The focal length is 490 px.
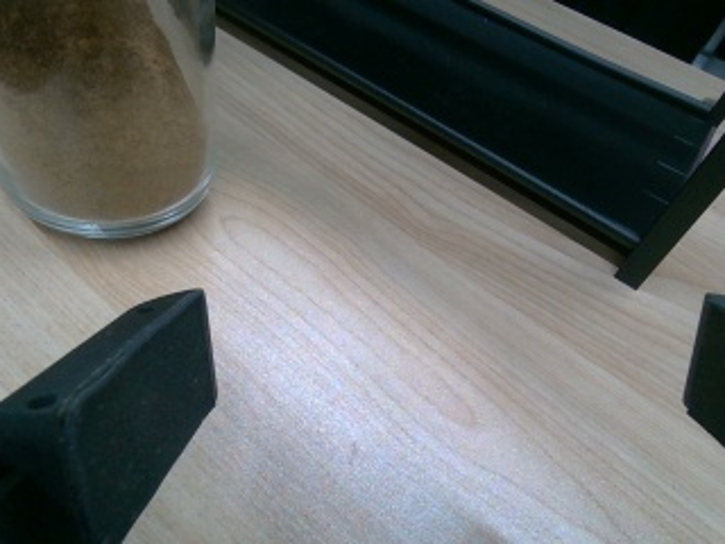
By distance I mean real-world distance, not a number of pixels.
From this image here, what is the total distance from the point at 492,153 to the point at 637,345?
0.105m

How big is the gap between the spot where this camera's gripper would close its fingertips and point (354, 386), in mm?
39

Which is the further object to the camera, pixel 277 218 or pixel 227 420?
pixel 277 218

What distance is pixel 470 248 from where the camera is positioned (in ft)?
0.617

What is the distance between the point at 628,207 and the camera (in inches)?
8.32

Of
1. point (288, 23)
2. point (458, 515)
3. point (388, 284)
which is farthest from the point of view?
point (288, 23)

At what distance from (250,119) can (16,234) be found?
9.8 cm

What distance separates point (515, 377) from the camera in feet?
0.489

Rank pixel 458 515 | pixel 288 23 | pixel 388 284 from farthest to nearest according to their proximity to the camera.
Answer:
pixel 288 23, pixel 388 284, pixel 458 515

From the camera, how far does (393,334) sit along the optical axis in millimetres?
151

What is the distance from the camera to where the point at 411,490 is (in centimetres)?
12.1

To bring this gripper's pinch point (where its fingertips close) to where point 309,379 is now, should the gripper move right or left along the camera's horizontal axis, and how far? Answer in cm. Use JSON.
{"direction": "left", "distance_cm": 3.3}

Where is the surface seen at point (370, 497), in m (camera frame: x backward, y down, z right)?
(-0.117, 0.054, 0.002)

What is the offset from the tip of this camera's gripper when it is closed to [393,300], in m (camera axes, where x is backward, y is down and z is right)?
(-0.050, 0.000, -0.008)

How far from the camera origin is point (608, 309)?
178mm

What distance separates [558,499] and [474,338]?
5.2 centimetres

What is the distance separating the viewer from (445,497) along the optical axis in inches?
4.76

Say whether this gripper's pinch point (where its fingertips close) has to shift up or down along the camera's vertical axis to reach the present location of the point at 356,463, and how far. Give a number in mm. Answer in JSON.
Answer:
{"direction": "down", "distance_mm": 39}

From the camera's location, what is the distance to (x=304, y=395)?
131 mm

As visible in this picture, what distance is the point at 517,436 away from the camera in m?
0.135

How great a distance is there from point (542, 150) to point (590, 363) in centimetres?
11.7

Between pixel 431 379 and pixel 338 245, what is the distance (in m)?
0.058

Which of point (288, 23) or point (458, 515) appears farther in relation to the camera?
point (288, 23)

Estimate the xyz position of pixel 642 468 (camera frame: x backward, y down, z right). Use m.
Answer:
(-0.135, 0.057, 0.081)

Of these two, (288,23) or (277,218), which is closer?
(277,218)

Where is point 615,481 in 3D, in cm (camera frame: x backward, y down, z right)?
(-13.1, 5.9, 7.0)

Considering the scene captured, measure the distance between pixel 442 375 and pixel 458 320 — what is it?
23 millimetres
